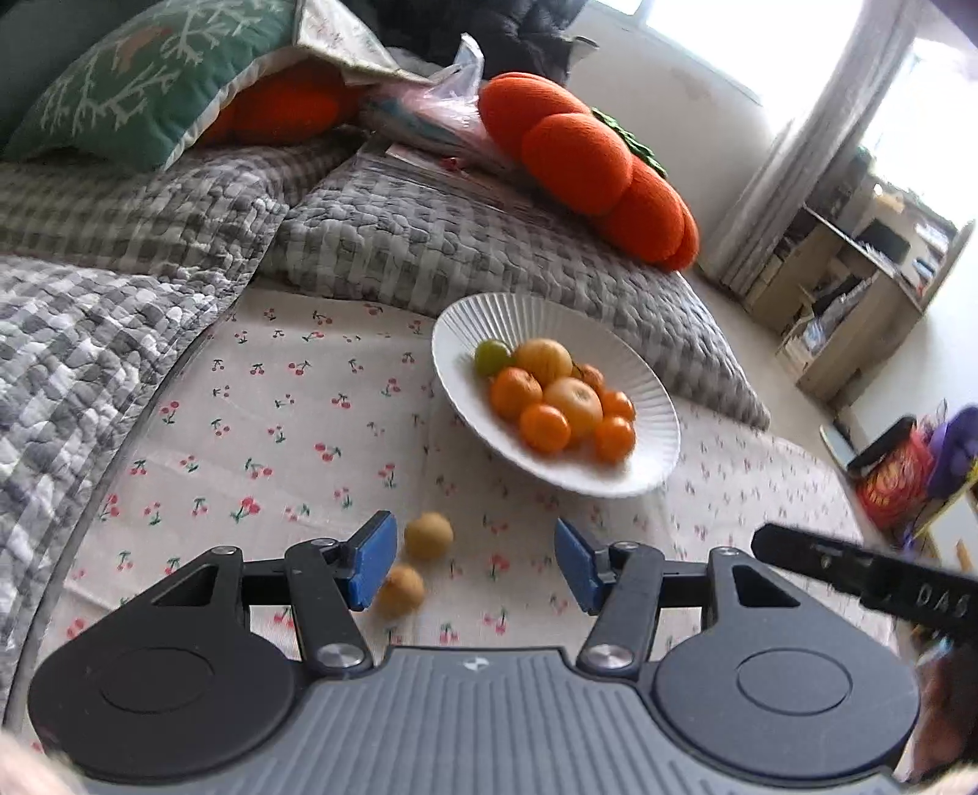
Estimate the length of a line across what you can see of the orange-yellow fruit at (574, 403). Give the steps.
Real span ≈ 4.5 cm
Edge pixels: (558, 379), (592, 431)
Span in the image = √((592 - 558)² + (431 - 379)²) = 62 px
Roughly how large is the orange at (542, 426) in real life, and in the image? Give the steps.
Real span ≈ 3.6 cm
Edge pixels: (525, 409), (563, 447)
Span in the image = √((563 - 525)² + (447 - 409)²) = 54 px
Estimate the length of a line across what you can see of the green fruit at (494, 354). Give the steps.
Real span ≈ 2.8 cm
Edge pixels: (475, 367), (507, 346)
Span in the image = √((507 - 475)² + (367 - 346)²) = 38 px
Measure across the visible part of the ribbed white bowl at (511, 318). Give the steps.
Real span ≈ 20.9 cm
Edge pixels: (438, 318), (673, 467)
Span in the image = √((673 - 438)² + (467 - 318)²) = 278 px
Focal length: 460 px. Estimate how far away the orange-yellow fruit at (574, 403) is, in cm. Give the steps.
Distance = focal length · real span / span in the image = 460 · 4.5 / 62 = 33.4 cm
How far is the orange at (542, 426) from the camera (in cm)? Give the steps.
Distance = focal length · real span / span in the image = 460 · 3.6 / 54 = 30.7 cm
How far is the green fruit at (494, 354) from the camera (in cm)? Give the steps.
Distance = focal length · real span / span in the image = 460 · 2.8 / 38 = 33.9 cm
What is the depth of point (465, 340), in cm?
34.9
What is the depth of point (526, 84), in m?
0.439
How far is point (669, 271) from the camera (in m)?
0.563
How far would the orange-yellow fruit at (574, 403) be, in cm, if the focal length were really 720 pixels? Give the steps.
Distance = focal length · real span / span in the image = 720 · 4.5 / 62 = 52.3 cm
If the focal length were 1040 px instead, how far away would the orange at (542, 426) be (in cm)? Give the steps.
Distance = focal length · real span / span in the image = 1040 · 3.6 / 54 = 69.3 cm
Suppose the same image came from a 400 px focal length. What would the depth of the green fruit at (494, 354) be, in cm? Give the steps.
Distance = focal length · real span / span in the image = 400 · 2.8 / 38 = 29.5 cm
